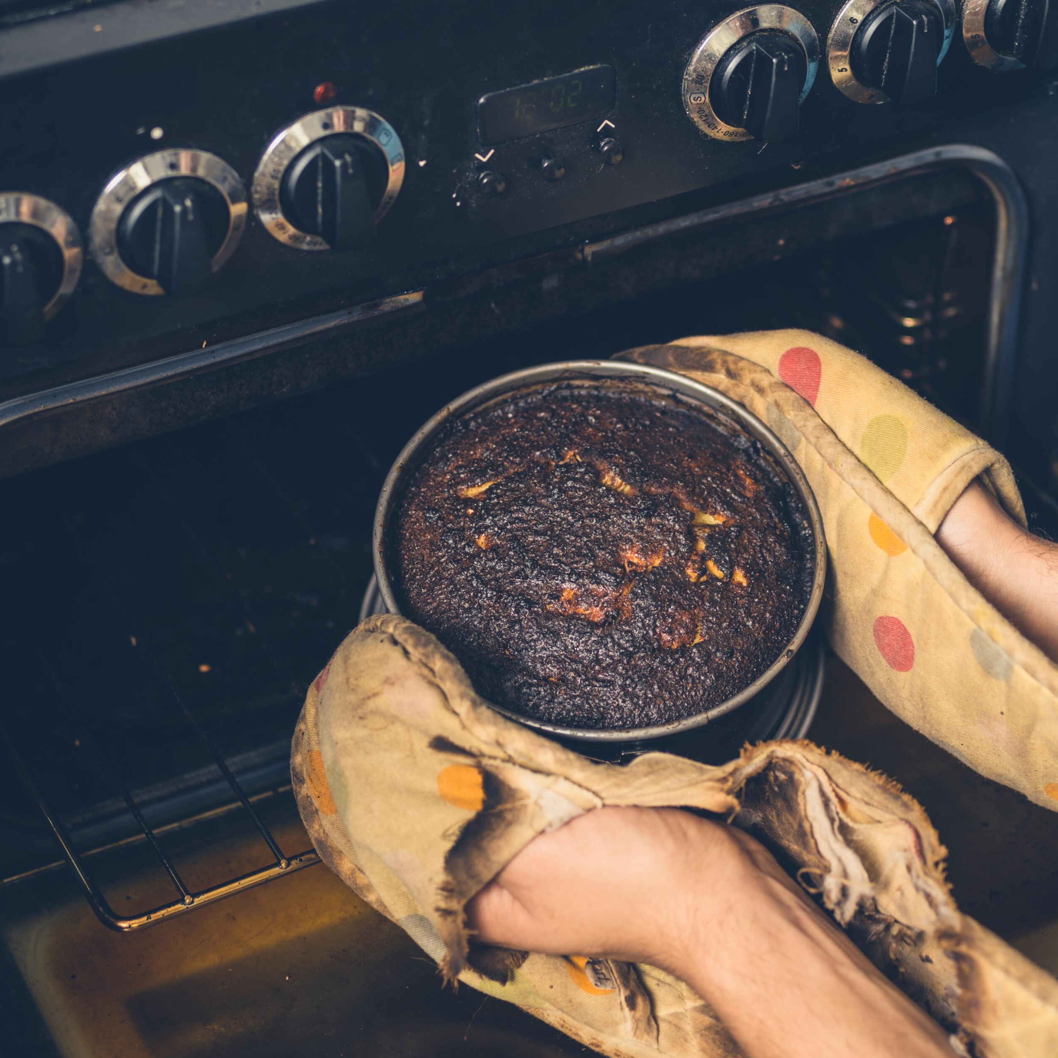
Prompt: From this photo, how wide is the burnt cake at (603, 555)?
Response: around 20.2 centimetres

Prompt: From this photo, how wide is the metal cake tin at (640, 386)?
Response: around 21.9 centimetres

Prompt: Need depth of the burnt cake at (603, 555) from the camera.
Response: around 104.2 centimetres

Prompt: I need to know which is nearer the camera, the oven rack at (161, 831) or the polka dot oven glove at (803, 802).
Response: the polka dot oven glove

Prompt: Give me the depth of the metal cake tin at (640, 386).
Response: around 111.0 centimetres

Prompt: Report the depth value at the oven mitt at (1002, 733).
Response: around 100.9 centimetres

